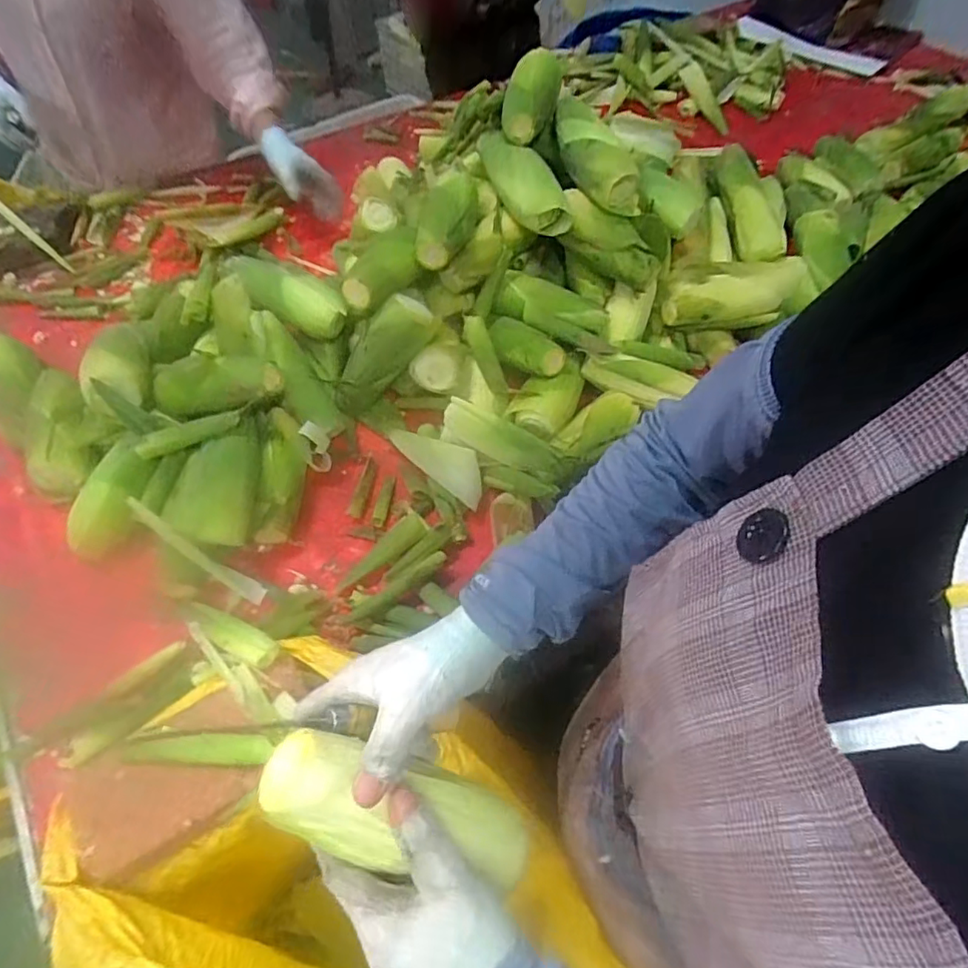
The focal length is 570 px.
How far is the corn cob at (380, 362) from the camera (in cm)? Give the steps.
Edge pixels: (422, 303), (338, 406)
Real size ≈ 18.8 cm
Apparent size = √((422 - 338)² + (406 - 303)²) = 133 px
Depth = focal length × real size / apparent size = 570 × 18.8 / 133 = 80.6 cm
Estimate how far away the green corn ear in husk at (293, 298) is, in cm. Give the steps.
Edge pixels: (225, 263), (346, 324)
Real size ≈ 18.8 cm
Apparent size = √((346 - 225)² + (324 - 263)²) = 136 px
Depth = focal length × real size / apparent size = 570 × 18.8 / 136 = 78.8 cm
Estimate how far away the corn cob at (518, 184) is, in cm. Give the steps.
Edge pixels: (492, 132), (557, 236)
Real size ≈ 18.0 cm
Apparent size = √((557 - 492)² + (236 - 132)²) = 123 px
Depth = focal length × real size / apparent size = 570 × 18.0 / 123 = 83.4 cm
